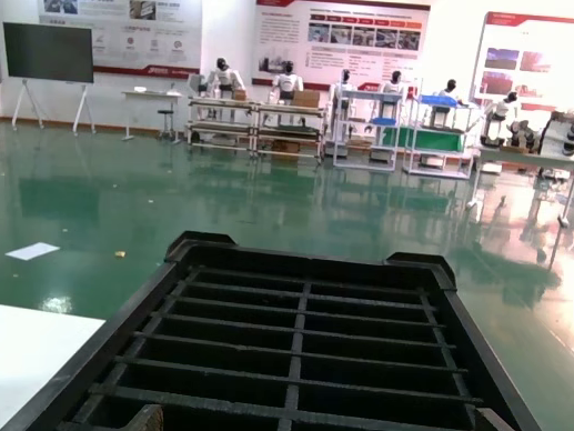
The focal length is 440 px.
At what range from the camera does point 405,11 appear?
652.1 cm

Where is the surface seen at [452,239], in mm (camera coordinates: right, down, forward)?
(1401, 203, 3661)

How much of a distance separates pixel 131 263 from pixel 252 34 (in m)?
5.333

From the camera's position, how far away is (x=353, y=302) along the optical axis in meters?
0.491

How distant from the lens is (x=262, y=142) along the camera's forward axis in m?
6.635

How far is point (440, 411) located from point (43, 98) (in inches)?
324.19

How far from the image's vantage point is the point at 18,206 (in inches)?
138.84

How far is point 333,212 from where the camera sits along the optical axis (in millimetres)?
4088

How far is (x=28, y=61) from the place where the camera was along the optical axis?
22.286 ft

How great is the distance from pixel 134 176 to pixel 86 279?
8.570ft

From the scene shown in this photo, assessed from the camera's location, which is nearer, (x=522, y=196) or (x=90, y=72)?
(x=522, y=196)

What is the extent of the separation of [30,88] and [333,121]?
495.9cm

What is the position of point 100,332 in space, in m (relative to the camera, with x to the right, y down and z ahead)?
(-0.155, 0.097, 0.358)

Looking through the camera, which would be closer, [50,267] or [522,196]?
[50,267]

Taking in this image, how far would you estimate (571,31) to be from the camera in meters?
5.971

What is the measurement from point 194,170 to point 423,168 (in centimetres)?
344.5

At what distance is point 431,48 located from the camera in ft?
21.359

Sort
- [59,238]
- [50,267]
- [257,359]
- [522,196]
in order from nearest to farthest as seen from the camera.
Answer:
[257,359] → [50,267] → [59,238] → [522,196]

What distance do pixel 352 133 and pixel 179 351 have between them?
6.502 metres

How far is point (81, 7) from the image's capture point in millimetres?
7051

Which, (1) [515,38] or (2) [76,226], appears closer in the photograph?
(2) [76,226]

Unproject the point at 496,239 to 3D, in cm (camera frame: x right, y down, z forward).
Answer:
(184.4, 21.0, 378.4)

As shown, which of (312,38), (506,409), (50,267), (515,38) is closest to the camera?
(506,409)
